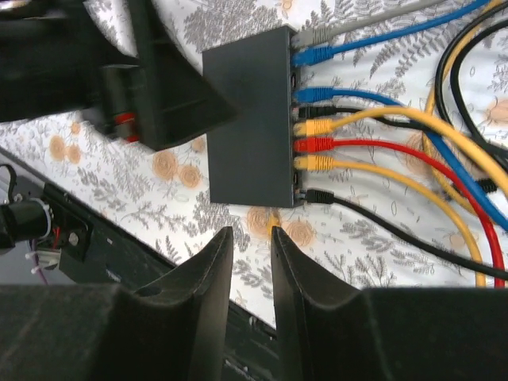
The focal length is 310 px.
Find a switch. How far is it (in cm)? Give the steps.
Pixel: (250, 119)
Endpoints: (248, 37), (254, 204)
Span in the image = sqrt((254 - 248)^2 + (204 - 37)^2) = 167 px
Actual span ≈ 15.6 cm
Depth = focal length * actual span / span in the image = 310 * 15.6 / 167 = 29.0 cm
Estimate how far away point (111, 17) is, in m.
0.396
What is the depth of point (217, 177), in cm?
32.2
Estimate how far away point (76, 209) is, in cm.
48.1
